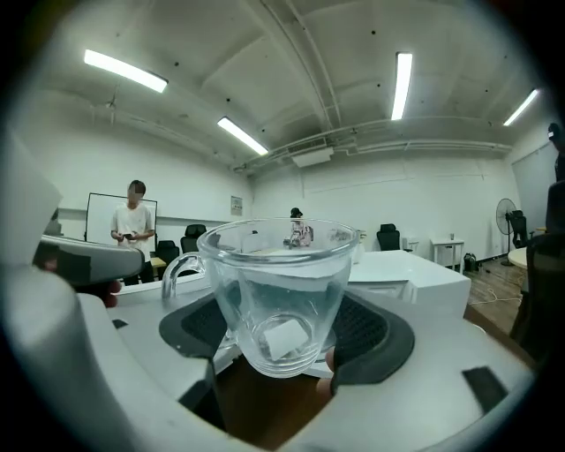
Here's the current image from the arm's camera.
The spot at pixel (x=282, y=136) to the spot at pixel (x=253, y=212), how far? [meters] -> ~2.479 meters.
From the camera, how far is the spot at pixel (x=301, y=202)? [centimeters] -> ~359.4 centimeters.
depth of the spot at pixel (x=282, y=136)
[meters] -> ~2.973 meters.
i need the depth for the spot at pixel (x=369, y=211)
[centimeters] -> ~272.9 centimeters.
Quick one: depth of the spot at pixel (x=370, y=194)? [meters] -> ~2.720 meters.
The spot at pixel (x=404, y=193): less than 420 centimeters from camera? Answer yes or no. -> Yes.
